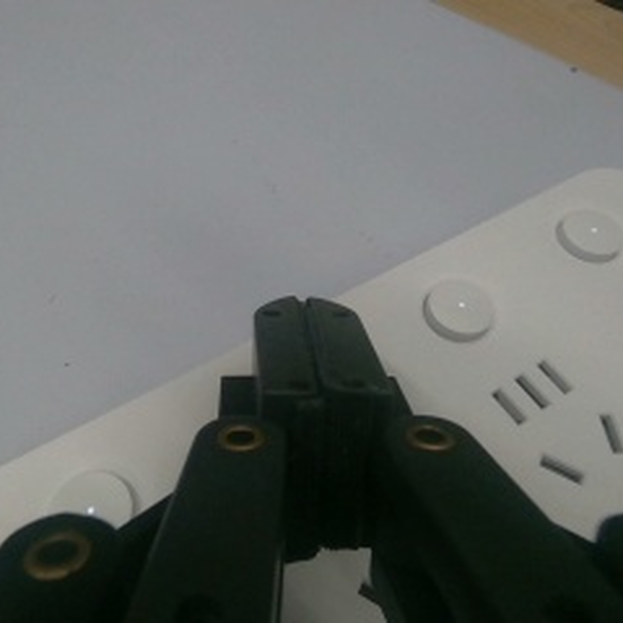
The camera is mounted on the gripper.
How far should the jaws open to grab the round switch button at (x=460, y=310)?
1.5 centimeters.
